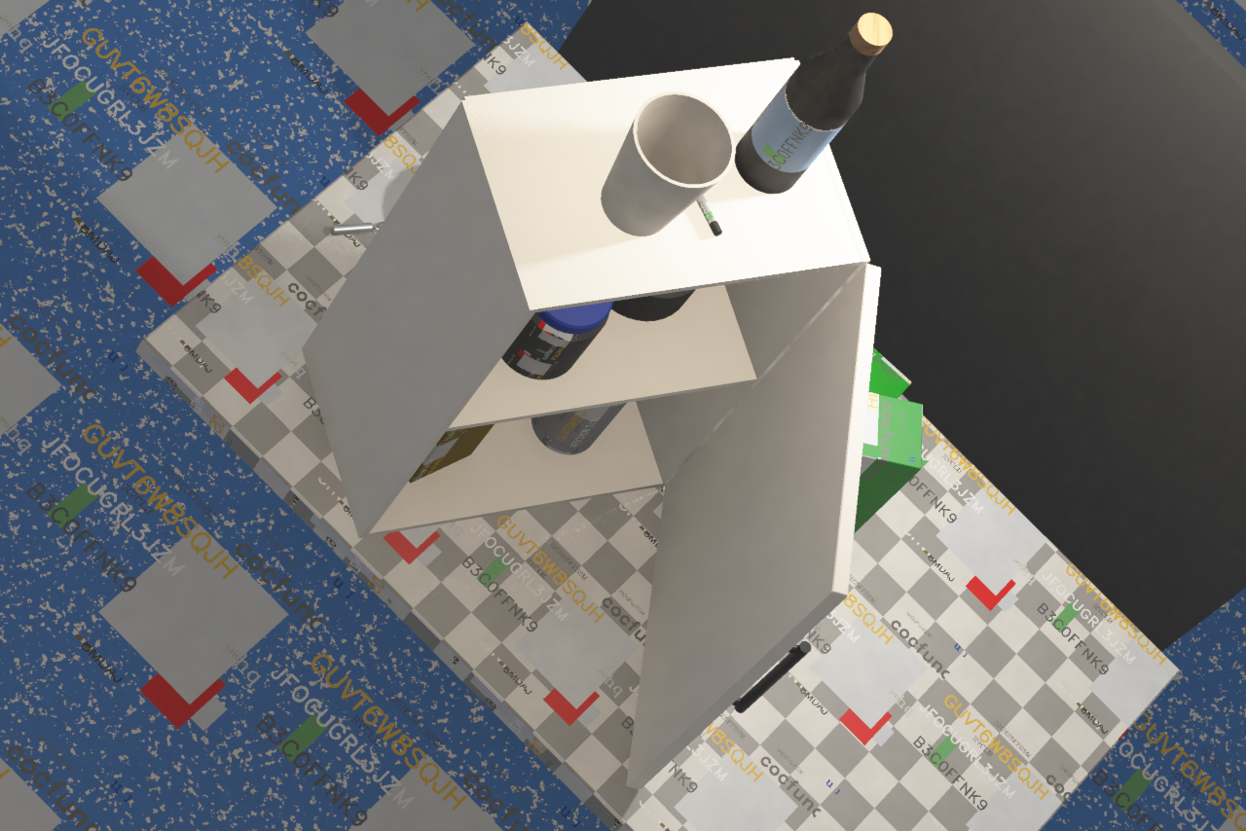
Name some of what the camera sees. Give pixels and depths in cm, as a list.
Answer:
- cup [667, 162]: 316.0 cm

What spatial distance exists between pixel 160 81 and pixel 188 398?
47.57 inches

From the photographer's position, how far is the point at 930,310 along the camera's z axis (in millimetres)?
4062

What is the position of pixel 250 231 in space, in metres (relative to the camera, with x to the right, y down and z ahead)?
(-0.453, -0.224, 4.609)

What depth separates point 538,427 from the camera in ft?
11.774

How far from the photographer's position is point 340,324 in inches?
136.49

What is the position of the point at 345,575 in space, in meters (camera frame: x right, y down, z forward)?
(-0.327, 0.189, 4.461)

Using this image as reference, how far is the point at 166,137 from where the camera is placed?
4.622 metres

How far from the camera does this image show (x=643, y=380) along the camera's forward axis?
3.386m

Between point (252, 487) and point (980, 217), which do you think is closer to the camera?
point (980, 217)

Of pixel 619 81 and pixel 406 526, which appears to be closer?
pixel 619 81

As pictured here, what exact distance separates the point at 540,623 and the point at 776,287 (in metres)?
0.407

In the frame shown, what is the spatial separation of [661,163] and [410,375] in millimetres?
329

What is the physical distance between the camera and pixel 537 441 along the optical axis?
3.603 m

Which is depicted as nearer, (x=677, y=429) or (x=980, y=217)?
(x=677, y=429)

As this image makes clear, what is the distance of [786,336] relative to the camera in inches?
132.57

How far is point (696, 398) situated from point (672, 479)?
0.111m

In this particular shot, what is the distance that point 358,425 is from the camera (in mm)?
3462
